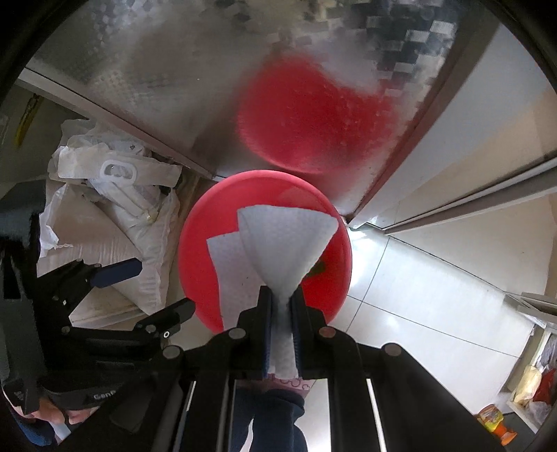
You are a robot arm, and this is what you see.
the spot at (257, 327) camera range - 8 cm
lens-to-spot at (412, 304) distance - 43 cm
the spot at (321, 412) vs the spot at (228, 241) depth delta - 29 cm
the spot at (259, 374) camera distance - 6 cm
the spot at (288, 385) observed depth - 37 cm
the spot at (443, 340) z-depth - 39 cm
